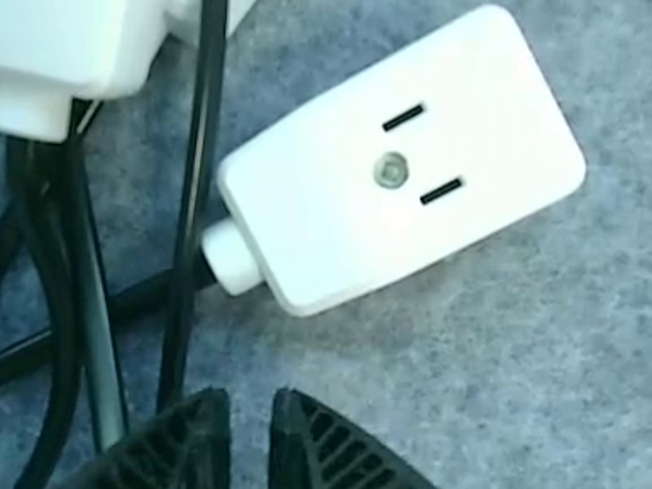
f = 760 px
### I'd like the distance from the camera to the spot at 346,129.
About 115 millimetres

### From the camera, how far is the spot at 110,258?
About 129 millimetres

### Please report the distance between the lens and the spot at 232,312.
About 129 millimetres

